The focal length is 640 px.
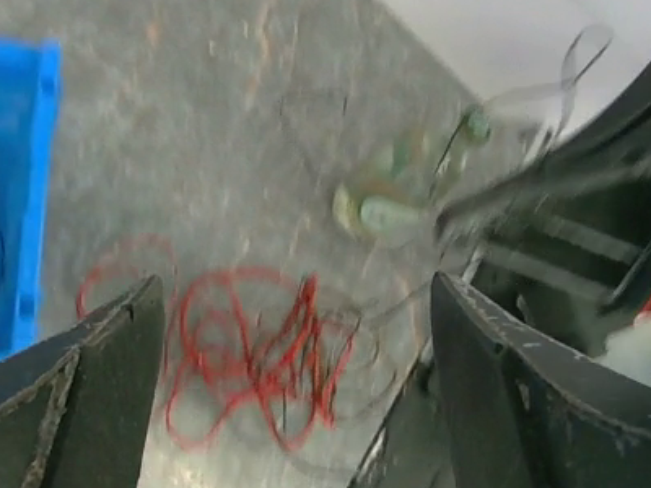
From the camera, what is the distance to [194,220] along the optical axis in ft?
1.669

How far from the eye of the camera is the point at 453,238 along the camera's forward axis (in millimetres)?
276

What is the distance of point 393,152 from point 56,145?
0.858ft

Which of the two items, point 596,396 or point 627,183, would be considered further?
point 627,183

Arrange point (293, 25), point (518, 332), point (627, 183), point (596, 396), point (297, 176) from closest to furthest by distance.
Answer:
point (596, 396) → point (518, 332) → point (627, 183) → point (297, 176) → point (293, 25)

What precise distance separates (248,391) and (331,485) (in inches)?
3.76

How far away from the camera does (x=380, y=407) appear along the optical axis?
0.538 metres

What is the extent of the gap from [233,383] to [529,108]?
0.520 meters

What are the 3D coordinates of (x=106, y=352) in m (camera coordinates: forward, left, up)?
(0.108, 0.037, -0.018)

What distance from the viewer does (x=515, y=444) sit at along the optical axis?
9.5 cm

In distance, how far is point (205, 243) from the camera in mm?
507

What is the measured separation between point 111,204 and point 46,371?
1.351ft

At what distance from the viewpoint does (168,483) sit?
1.423ft

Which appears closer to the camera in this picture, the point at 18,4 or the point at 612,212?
the point at 612,212

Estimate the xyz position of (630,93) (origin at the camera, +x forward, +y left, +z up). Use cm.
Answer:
(25.7, -12.3, 6.1)

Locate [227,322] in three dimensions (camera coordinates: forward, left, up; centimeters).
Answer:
(49.4, 7.6, -6.0)

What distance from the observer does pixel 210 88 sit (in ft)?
1.838

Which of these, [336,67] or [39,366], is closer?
[39,366]

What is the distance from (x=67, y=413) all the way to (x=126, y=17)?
20.54 inches

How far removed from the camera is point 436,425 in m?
0.559

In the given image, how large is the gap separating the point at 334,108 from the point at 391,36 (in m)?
0.144

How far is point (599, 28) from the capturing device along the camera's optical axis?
67.7 cm

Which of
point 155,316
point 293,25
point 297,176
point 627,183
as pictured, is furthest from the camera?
point 293,25
